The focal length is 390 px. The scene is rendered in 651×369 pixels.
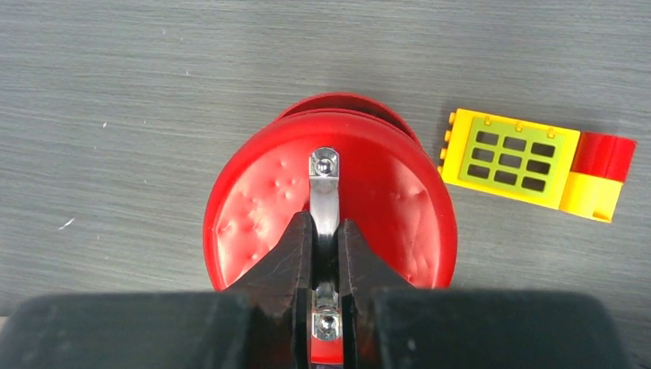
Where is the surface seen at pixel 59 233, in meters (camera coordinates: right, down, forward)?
(-0.303, 0.056, 0.447)

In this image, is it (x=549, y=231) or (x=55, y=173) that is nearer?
(x=549, y=231)

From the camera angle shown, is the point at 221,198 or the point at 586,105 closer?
the point at 221,198

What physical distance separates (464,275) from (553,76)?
19.9 cm

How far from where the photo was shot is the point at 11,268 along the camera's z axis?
464mm

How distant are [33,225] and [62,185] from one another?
0.063m

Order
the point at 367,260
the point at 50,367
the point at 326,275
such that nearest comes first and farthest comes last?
1. the point at 50,367
2. the point at 367,260
3. the point at 326,275

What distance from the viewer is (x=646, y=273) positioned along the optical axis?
1.110 feet

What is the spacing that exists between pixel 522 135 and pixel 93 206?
441mm

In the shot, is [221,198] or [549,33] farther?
[549,33]

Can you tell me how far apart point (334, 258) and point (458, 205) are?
25.7 cm

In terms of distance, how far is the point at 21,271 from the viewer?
1.514 ft

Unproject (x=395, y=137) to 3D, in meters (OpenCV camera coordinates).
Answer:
(0.028, -0.018, 0.151)

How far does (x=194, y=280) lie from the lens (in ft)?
1.382

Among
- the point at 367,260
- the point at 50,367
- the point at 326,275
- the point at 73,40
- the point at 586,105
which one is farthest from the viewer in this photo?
the point at 73,40

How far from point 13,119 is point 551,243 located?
584 mm

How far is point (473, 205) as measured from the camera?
36.1 cm

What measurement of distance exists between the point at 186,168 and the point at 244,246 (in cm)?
28.0

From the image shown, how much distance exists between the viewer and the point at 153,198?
1.381ft

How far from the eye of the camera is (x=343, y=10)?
36.6 centimetres

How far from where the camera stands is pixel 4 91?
1.452 feet

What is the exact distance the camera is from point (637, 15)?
321 mm

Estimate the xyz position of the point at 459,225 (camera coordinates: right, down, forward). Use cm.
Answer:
(12.7, 3.9, 36.5)
